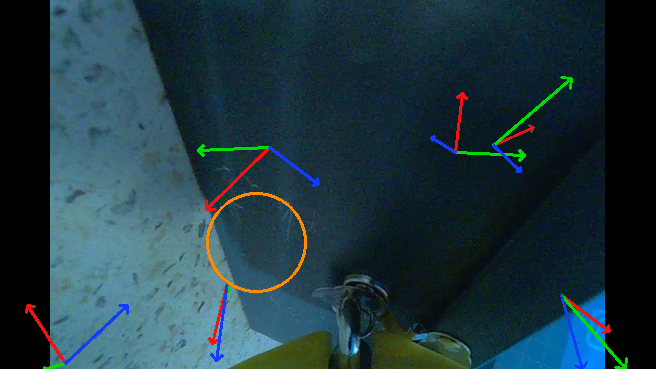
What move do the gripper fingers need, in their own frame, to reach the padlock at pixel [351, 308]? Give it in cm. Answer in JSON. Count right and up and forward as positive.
{"right_cm": 0.0, "up_cm": 1.9, "forward_cm": -0.6}

